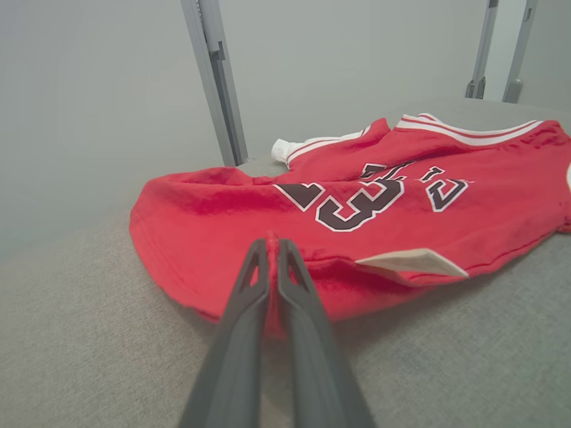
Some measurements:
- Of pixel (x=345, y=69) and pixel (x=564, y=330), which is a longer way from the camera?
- pixel (x=345, y=69)
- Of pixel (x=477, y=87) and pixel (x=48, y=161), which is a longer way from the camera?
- pixel (x=477, y=87)
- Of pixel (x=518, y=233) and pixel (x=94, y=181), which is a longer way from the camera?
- pixel (x=94, y=181)
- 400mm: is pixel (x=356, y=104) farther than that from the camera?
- yes
